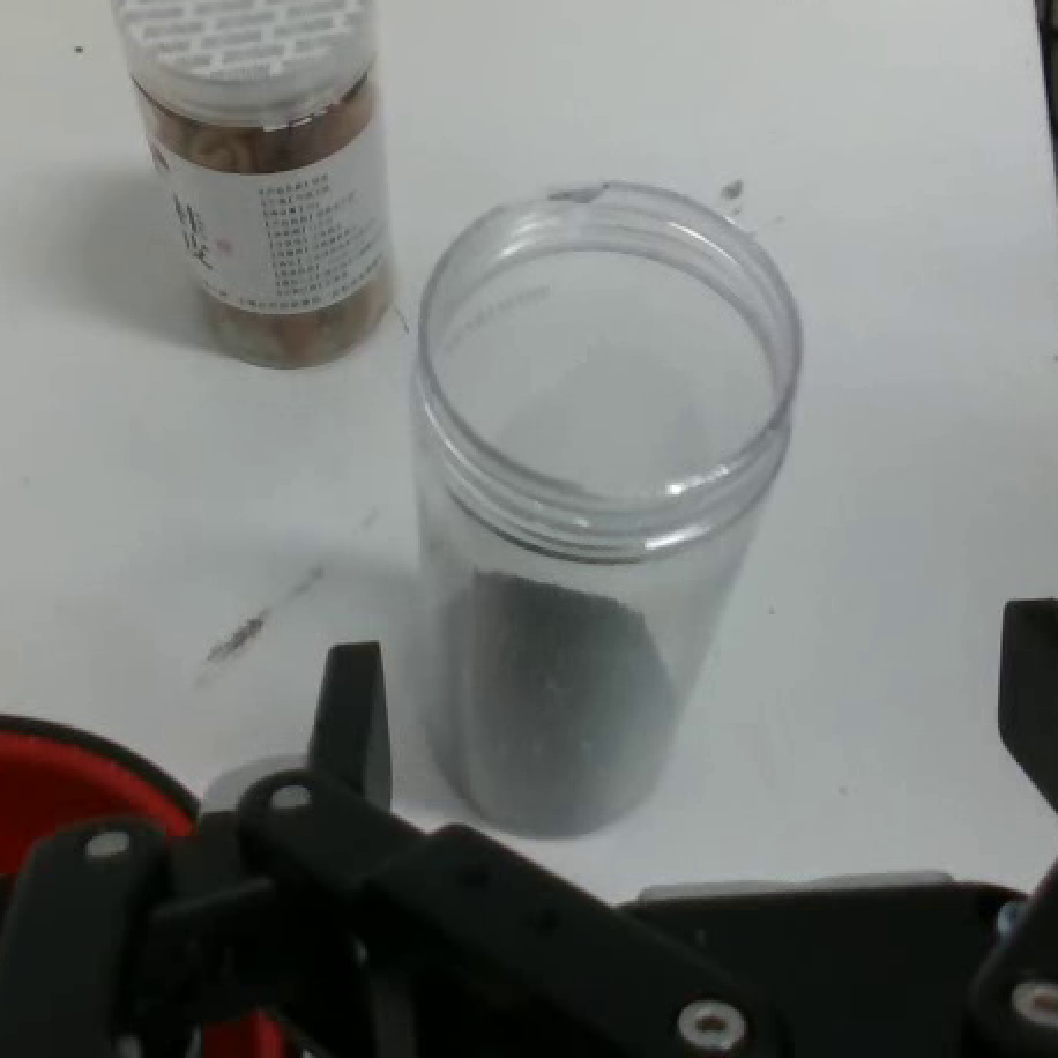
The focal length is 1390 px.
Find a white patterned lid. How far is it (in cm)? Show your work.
Pixel: (239, 35)
Edge pixels: (123, 36), (373, 36)
Size in pixels = 373 - 123 = 250 px
Actual size ≈ 5.9 cm
Depth = focal length × actual size / size in pixels = 1390 × 5.9 / 250 = 32.8 cm
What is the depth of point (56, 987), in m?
0.107
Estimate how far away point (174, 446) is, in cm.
41.4
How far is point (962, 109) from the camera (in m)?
0.479
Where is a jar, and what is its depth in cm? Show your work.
Pixel: (608, 359)
Edge pixels: (419, 493), (754, 527)
Size in pixels = √((754 - 419)² + (527 - 493)²) = 337 px
Actual size ≈ 5.6 cm
Depth = focal length × actual size / size in pixels = 1390 × 5.6 / 337 = 23.1 cm
